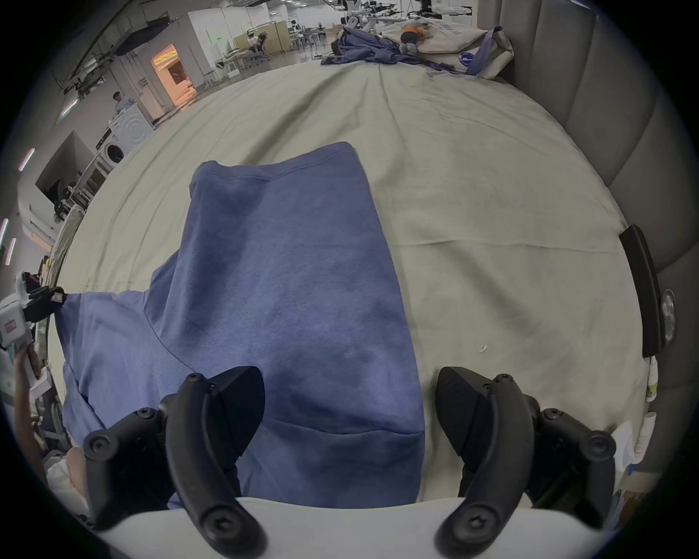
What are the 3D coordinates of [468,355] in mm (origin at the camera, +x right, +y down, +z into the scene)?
(61, 39, 91)

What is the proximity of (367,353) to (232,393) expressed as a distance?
65 millimetres

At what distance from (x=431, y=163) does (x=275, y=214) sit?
127 millimetres

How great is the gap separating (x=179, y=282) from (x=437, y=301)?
17.4cm

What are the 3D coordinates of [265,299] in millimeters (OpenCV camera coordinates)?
(-49, 12, 115)

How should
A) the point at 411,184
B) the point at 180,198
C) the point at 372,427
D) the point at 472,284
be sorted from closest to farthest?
the point at 372,427 < the point at 472,284 < the point at 411,184 < the point at 180,198

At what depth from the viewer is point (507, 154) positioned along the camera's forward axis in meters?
0.142

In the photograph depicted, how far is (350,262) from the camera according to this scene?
0.377 ft

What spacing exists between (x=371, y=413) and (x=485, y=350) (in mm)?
67

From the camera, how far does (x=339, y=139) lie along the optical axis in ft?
0.537

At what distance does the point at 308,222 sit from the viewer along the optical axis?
129 millimetres

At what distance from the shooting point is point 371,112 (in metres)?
0.182

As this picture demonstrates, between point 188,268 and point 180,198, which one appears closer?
point 188,268

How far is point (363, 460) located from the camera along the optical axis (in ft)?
0.256

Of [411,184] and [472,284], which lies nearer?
[472,284]

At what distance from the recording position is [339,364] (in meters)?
0.098

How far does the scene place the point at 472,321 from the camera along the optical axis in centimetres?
9.6

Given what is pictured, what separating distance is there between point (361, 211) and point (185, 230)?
0.139 m

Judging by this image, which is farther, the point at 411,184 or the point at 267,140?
the point at 267,140

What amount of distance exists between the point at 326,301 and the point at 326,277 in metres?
0.014

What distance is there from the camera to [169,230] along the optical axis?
15.3 centimetres

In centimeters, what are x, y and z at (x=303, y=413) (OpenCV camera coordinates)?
(-2.4, 6.9, 9.1)

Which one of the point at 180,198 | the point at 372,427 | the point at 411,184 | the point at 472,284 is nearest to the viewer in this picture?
the point at 372,427
